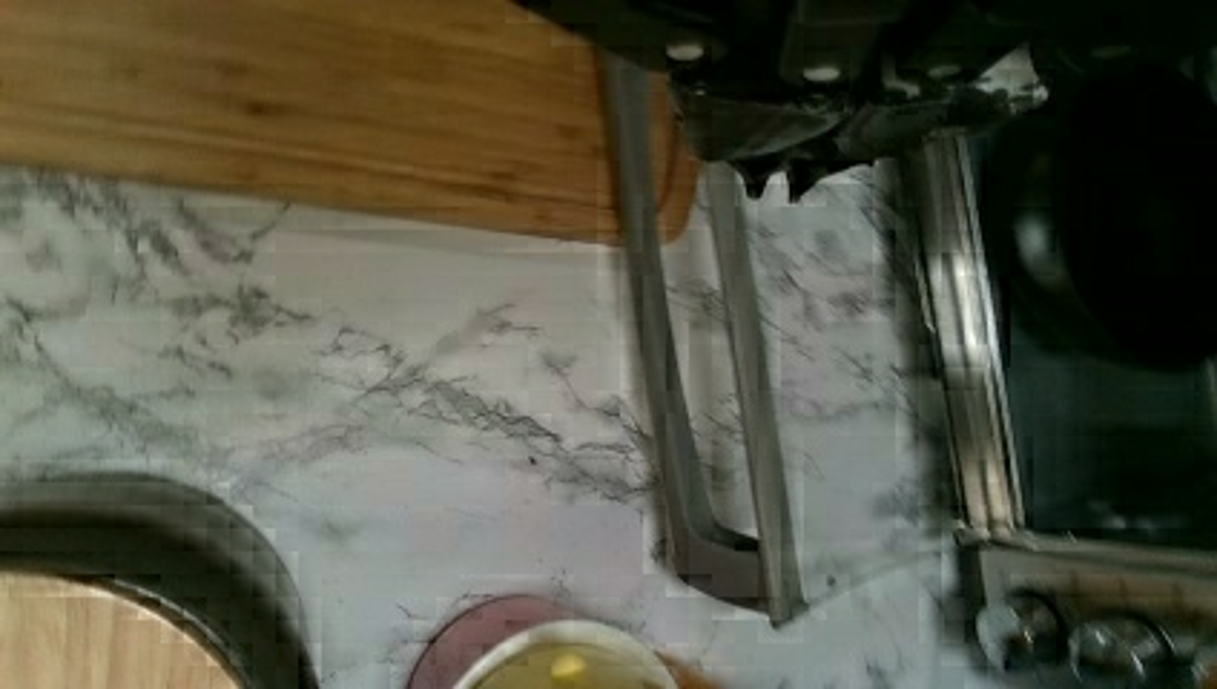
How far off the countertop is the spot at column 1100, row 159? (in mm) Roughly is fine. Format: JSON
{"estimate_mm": 70}
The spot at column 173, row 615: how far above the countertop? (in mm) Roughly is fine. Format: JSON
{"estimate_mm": 164}
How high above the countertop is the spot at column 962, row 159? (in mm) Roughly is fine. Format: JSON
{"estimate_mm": 51}
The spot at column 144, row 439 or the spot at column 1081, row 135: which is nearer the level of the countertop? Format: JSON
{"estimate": "spot at column 144, row 439"}
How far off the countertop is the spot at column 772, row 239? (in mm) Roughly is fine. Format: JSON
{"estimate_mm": 0}
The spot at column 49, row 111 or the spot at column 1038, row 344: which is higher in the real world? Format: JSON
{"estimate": "spot at column 1038, row 344"}
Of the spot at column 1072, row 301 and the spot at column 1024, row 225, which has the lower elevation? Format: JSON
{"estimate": "spot at column 1024, row 225"}
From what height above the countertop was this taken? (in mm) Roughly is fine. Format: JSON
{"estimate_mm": 424}
